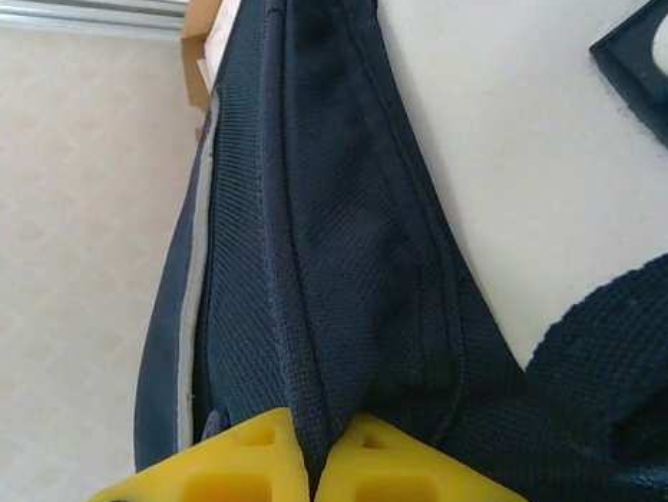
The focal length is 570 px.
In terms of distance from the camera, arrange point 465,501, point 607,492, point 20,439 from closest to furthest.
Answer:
point 465,501 → point 607,492 → point 20,439

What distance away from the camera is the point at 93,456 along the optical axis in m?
0.621

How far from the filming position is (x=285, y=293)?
0.091 m

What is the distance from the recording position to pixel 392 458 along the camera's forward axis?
0.076m

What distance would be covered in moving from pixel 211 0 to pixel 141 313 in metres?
0.366

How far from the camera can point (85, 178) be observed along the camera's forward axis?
66.3 centimetres

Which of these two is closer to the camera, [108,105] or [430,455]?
[430,455]

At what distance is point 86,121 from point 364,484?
0.702 metres

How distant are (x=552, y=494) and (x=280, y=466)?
0.047 m

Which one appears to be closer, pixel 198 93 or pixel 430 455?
pixel 430 455

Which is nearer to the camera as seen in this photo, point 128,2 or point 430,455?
point 430,455

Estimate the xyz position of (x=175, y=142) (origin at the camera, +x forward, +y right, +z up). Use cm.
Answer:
(72.4, -20.7, 14.2)

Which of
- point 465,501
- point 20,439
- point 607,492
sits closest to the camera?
point 465,501

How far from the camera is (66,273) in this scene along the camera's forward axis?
2.088ft

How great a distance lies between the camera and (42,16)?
0.652 meters

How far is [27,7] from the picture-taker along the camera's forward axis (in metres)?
0.638

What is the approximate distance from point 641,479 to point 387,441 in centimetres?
3.7

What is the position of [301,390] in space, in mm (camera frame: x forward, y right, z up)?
(81, -5, -20)

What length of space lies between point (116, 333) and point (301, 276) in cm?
61.9

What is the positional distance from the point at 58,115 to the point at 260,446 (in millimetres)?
692

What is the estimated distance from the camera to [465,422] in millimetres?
101

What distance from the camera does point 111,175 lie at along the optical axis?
2.225ft

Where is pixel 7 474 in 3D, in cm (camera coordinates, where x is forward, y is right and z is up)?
(57.8, -34.0, -23.3)
